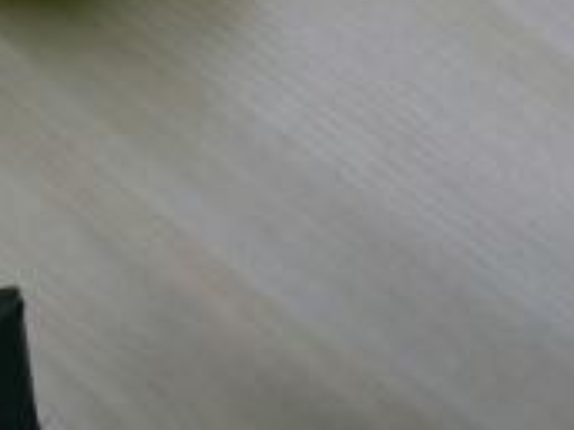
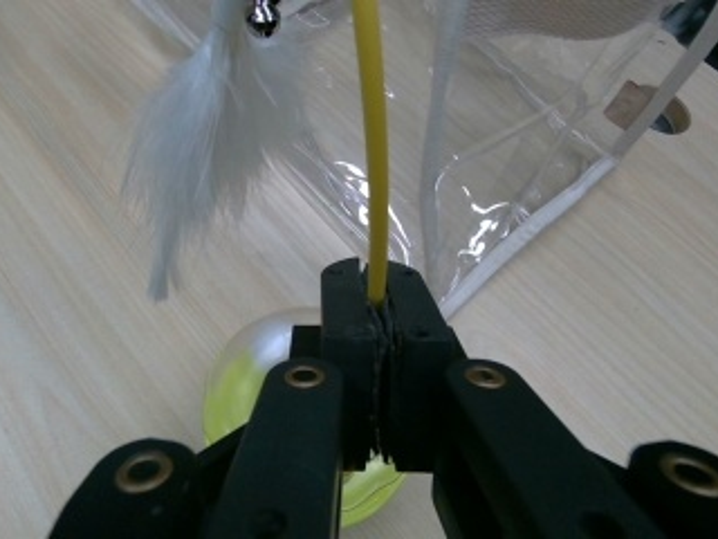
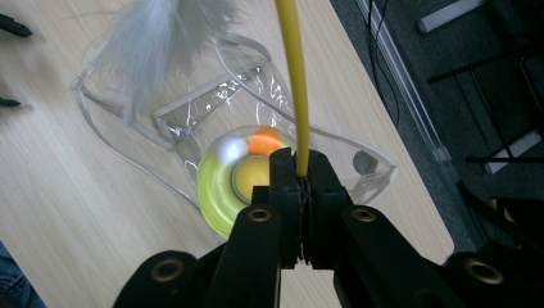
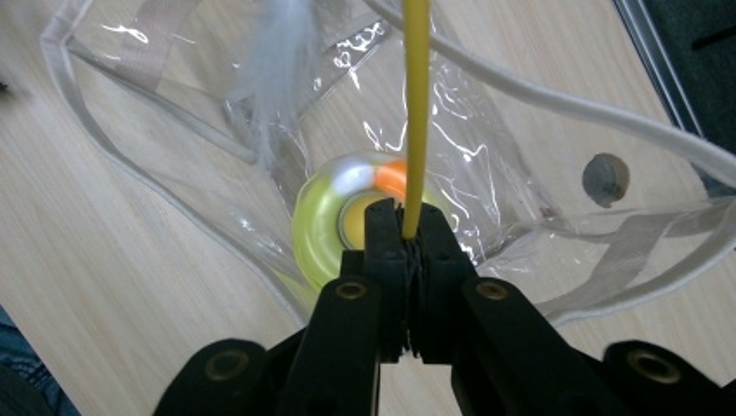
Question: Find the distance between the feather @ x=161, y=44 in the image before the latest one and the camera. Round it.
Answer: 0.41 metres.

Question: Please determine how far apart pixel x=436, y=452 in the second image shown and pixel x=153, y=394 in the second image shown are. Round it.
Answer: 0.19 metres.

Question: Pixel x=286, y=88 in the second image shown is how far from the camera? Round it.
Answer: 0.32 metres.

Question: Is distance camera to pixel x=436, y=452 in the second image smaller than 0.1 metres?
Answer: Yes.

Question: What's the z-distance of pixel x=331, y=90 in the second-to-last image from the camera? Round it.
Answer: 0.48 metres.

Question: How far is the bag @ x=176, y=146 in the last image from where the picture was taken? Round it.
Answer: 0.32 metres.

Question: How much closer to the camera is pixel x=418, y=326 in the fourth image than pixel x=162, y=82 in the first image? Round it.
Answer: 0.07 metres.

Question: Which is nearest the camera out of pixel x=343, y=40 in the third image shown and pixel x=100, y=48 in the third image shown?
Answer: Pixel x=100, y=48 in the third image shown.

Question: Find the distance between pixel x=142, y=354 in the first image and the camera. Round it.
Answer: 0.14 metres.

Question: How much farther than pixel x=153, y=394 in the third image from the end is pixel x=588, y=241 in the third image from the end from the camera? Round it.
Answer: 0.09 metres.

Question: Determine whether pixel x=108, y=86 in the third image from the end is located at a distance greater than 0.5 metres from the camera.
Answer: No.

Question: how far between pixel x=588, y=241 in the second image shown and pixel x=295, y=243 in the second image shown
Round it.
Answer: 0.19 metres.

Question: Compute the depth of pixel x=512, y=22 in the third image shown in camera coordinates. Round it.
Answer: 1.37 metres.

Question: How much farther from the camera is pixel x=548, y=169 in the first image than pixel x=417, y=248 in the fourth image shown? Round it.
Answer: 0.06 metres.

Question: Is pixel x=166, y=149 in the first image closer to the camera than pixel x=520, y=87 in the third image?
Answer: Yes.

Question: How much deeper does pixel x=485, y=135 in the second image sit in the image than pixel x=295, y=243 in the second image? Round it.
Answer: 0.06 metres.

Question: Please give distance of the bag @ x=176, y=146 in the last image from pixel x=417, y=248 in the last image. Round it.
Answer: 0.29 metres.

